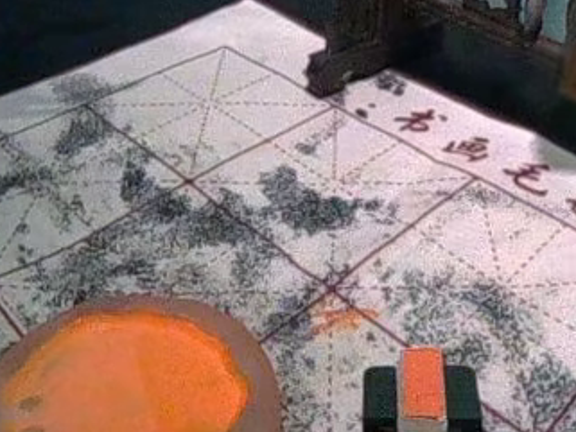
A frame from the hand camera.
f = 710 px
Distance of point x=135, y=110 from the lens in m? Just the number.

0.400

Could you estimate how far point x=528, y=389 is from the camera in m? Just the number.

0.248

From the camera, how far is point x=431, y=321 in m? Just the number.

0.275

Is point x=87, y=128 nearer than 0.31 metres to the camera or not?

no

